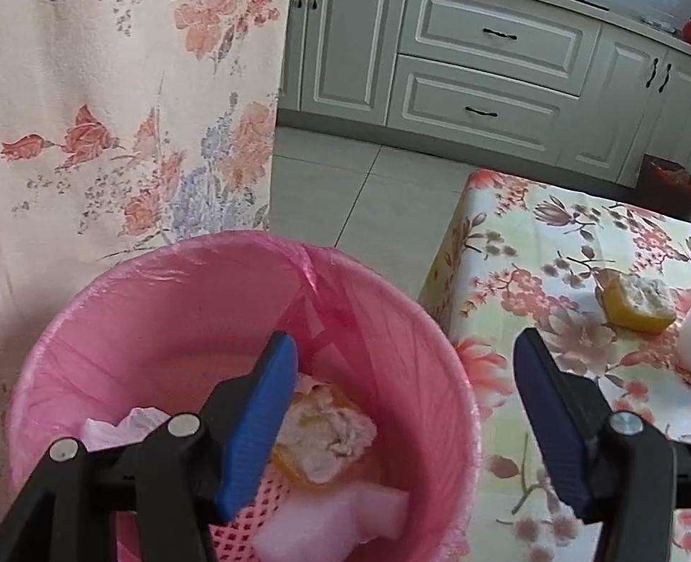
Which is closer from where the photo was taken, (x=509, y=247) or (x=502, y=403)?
(x=502, y=403)

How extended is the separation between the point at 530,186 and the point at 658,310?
23.4cm

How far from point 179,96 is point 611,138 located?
1674 millimetres

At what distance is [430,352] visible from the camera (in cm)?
22.7

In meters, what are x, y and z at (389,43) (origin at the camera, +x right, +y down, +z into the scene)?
(0.147, -0.882, 1.472)

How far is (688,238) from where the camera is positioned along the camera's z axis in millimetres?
438

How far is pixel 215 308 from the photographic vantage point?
29.2cm

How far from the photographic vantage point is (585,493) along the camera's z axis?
0.063 m

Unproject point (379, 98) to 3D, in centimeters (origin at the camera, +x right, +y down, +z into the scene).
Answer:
(12.5, -72.0, 163.4)

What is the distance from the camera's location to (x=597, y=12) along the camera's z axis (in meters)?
1.150

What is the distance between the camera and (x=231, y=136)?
496mm

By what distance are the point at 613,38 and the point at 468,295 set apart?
4.906 ft

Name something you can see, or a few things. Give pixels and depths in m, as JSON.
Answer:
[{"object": "trash bin", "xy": [137, 303], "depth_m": 0.259}]

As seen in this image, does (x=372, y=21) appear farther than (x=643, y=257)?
Yes

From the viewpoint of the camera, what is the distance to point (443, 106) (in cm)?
158.1

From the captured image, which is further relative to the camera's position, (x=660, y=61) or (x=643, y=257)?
(x=660, y=61)

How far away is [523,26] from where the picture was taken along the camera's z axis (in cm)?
129.0

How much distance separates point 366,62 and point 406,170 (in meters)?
0.456
